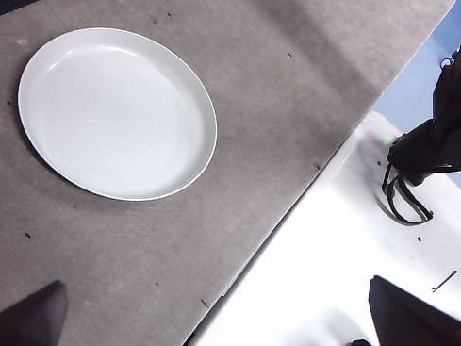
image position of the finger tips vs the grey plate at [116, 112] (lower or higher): lower
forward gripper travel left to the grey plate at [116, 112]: 12 in
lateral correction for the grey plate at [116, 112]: left: 4 in
